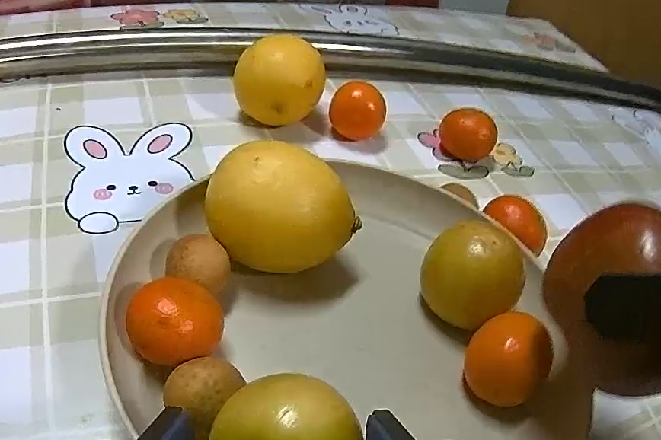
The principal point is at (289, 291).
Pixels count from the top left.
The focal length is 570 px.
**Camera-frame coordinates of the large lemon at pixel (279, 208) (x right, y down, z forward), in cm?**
(0.2, -3.0, 21.6)

